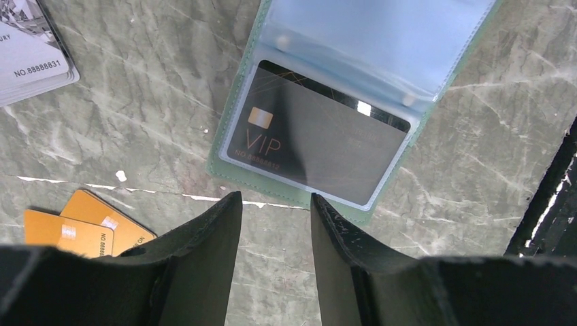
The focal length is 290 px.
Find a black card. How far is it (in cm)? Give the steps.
Position in the image: (313, 137)
Edge pixels: (242, 107), (386, 169)
Size in the image = sqrt((386 - 242)^2 + (169 - 107)^2) = 157 px
Real size: about 8.4 cm
Depth = focal length * real size / size in the image = 290 * 8.4 / 157 = 15.5 cm
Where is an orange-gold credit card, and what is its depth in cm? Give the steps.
Position in the image: (83, 238)
Edge pixels: (24, 225), (112, 245)
Size in the image = sqrt((112 - 24)^2 + (245 - 225)^2) = 90 px
Real size: about 5.5 cm
Depth = focal length * real size / size in the image = 290 * 5.5 / 90 = 17.7 cm
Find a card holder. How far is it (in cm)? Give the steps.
Position in the image: (349, 62)
Edge pixels: (245, 51), (429, 114)
Size in the image = sqrt((429 - 245)^2 + (114 - 51)^2) = 194 px
Real size: about 10.2 cm
Depth = focal length * real size / size in the image = 290 * 10.2 / 194 = 15.2 cm
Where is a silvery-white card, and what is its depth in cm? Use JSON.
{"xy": [33, 60], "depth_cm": 14.4}
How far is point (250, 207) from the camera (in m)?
0.184
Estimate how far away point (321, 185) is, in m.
0.167
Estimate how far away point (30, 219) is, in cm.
18.4
